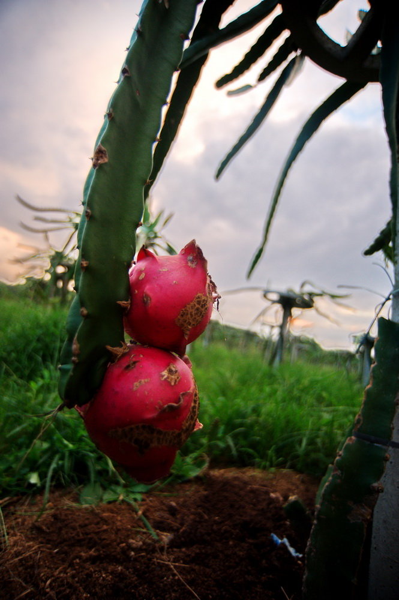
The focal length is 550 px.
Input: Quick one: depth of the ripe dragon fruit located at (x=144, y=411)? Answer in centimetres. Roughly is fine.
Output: ~42 cm
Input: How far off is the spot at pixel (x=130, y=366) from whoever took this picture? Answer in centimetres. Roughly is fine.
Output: ~43 cm
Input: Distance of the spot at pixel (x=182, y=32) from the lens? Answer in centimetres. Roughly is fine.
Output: ~50 cm
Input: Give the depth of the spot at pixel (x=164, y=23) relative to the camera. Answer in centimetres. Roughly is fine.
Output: ~51 cm
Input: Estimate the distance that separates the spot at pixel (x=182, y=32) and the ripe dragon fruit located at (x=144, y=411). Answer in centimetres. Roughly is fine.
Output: ~34 cm
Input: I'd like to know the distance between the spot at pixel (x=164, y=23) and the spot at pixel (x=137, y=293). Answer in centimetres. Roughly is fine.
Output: ~26 cm
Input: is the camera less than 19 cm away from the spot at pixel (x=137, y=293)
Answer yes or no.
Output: No
